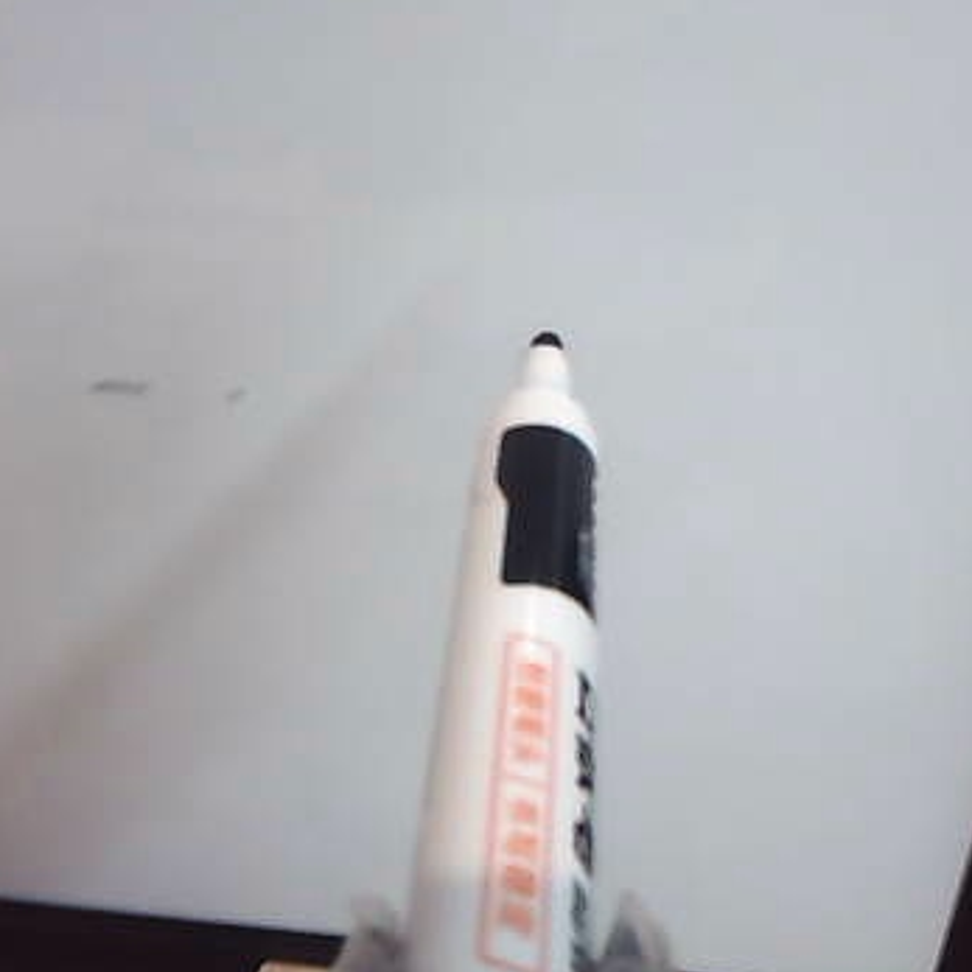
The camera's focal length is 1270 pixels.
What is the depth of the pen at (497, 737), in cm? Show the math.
True size ≈ 1.4 cm
Edges: (439, 734), (593, 744)
Size in the image = sqrt((593 - 439)^2 + (744 - 734)^2) = 154 px
Distance from the camera = focal length * true size / size in the image = 1270 * 1.4 / 154 = 11.5 cm
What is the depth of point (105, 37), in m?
0.27
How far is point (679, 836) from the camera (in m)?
0.38
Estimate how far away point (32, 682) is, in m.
0.37
